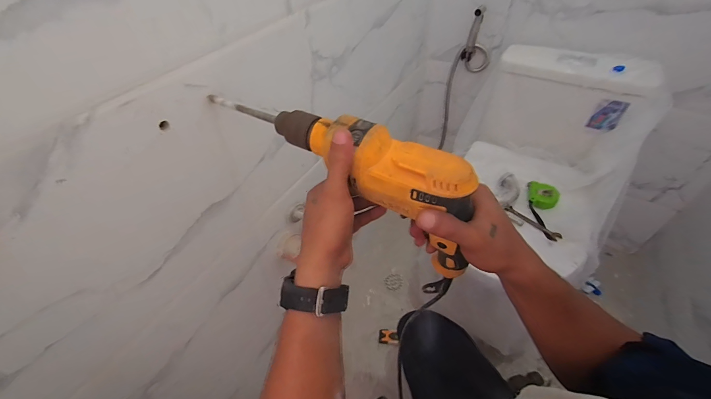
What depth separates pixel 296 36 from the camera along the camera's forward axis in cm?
51.3

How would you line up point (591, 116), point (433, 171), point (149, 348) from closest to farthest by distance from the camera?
point (433, 171) < point (149, 348) < point (591, 116)

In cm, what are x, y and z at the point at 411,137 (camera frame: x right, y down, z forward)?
(21.4, -24.0, 118.9)

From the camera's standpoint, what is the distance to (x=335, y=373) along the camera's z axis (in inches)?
11.96

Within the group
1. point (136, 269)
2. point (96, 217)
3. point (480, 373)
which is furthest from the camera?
point (480, 373)

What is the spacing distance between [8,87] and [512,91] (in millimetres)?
914

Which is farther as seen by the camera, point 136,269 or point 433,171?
point 136,269

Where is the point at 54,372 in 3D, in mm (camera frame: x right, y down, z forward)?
(-365, 210, 376)

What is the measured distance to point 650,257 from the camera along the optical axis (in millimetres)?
1023

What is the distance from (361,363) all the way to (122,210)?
0.752 meters

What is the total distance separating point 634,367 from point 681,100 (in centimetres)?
79.3

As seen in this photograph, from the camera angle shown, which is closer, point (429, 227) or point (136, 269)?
point (429, 227)

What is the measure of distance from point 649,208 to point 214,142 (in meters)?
1.233

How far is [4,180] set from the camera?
27.5 cm

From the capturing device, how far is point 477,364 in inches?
25.88

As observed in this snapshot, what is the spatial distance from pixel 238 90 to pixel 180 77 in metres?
0.082

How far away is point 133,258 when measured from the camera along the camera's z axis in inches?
16.13

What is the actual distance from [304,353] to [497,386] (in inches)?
20.94

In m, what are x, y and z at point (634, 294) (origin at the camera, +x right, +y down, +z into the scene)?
(0.941, 0.323, 1.048)

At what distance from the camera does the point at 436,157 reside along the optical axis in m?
0.283

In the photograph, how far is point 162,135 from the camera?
1.253 feet

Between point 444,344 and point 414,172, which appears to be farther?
point 444,344

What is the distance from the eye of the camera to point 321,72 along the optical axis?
59.8 cm
